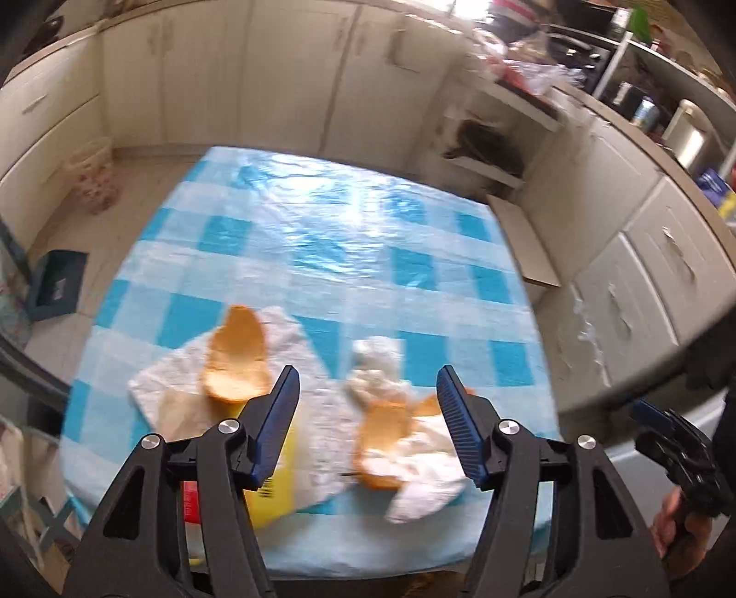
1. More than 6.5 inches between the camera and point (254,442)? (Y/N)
N
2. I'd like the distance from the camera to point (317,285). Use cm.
27.7
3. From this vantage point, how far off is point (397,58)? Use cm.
65.0
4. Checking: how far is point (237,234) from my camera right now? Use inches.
11.2
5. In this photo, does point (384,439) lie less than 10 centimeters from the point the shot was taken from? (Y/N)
N
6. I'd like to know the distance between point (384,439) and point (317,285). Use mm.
158
